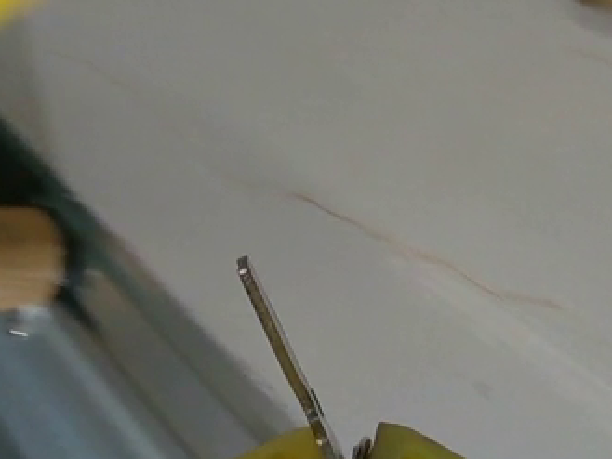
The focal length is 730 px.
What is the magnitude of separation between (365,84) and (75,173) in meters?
0.160

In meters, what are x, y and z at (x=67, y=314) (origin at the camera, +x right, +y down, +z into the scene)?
(-0.106, 0.038, 0.335)

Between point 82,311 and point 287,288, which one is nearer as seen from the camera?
point 287,288

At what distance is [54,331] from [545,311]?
235 millimetres

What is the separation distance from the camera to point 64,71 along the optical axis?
332mm

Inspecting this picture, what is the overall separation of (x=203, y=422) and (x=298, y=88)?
0.128 m

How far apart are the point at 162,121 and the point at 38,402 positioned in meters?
0.155

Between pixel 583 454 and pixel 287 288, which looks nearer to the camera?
pixel 583 454

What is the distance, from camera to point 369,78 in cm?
22.3

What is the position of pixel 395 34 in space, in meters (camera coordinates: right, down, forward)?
(0.027, -0.058, 0.216)

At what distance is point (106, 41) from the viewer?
31.0 centimetres

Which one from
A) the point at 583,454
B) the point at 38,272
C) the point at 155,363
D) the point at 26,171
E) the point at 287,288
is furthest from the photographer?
the point at 26,171

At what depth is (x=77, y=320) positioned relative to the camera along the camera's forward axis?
0.330 metres

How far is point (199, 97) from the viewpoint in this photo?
273 mm

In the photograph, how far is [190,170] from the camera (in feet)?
0.911

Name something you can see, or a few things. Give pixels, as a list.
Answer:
- key (289, 357)

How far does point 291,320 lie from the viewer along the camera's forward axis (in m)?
0.246

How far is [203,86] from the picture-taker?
0.272 metres
